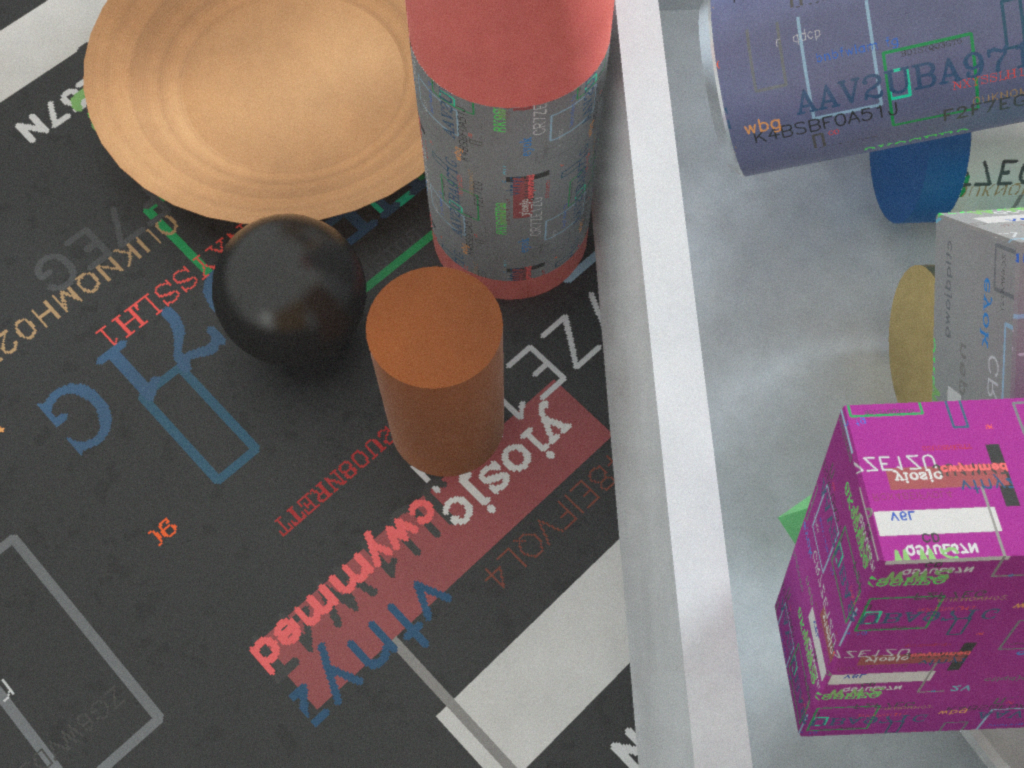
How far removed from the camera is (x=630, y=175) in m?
0.347

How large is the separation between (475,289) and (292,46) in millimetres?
201

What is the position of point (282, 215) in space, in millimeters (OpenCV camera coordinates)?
(-84, -61, 418)

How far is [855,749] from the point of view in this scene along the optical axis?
1.263ft

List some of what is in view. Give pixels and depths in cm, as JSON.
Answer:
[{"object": "ball", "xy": [289, 289], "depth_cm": 40.0}, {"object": "plate", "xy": [257, 102], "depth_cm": 49.4}]

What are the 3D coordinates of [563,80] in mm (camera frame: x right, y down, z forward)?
(15, -91, 343)

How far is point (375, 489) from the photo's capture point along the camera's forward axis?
426 millimetres

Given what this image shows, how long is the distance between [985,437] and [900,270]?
0.232 meters

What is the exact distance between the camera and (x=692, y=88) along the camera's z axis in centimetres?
49.8

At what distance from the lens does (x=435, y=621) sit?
15.97 inches

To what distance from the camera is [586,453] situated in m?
0.432

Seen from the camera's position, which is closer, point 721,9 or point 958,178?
point 721,9

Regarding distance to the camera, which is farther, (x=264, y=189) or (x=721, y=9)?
(x=264, y=189)

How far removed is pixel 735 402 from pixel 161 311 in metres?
0.228

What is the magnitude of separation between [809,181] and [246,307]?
0.779 feet

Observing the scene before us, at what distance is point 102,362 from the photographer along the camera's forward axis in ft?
1.467

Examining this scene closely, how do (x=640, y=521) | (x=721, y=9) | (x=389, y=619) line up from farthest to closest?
(x=389, y=619), (x=721, y=9), (x=640, y=521)

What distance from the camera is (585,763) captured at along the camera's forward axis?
1.266 feet
